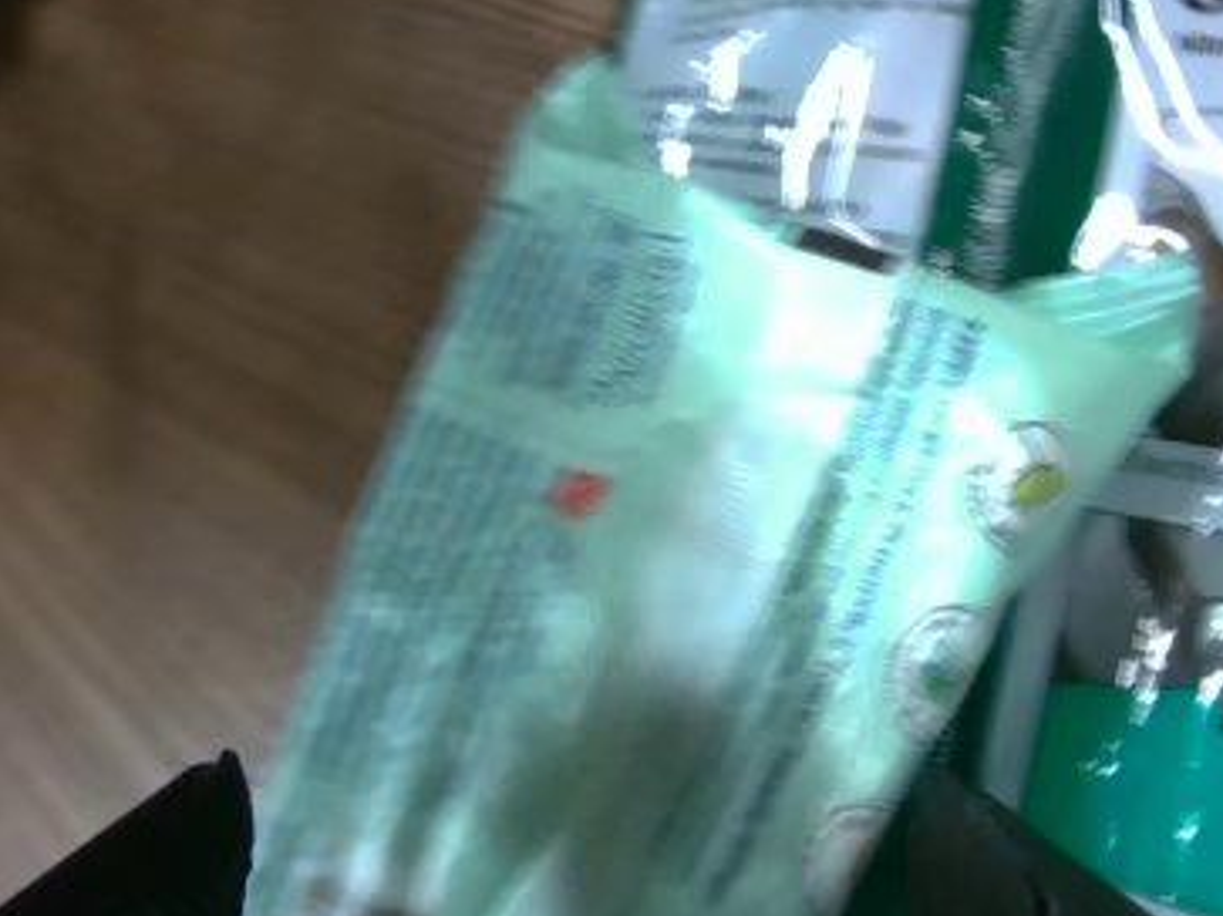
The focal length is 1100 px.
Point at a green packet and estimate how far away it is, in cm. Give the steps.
Position in the image: (746, 456)
Opposite edges: (357, 520), (944, 720)
Size in pixels = sqrt((944 - 357)^2 + (720 - 520)^2) = 620 px
True size ≈ 6.4 cm
Distance = focal length * true size / size in pixels = 1100 * 6.4 / 620 = 11.4 cm
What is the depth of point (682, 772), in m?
0.105
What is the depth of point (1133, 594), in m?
0.117
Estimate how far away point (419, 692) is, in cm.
11.6
